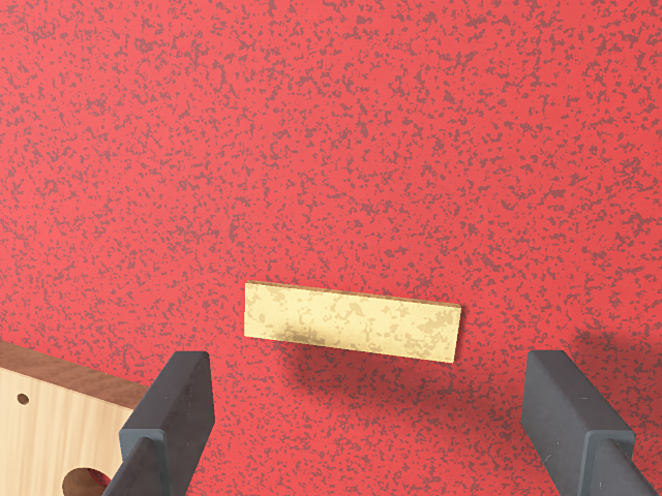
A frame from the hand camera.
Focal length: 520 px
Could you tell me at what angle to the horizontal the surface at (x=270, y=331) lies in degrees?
0
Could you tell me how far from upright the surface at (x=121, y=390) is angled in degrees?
0
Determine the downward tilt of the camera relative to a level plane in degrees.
72
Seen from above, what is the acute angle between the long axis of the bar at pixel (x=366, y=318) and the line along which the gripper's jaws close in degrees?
5
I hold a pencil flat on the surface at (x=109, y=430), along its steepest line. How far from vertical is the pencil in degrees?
90
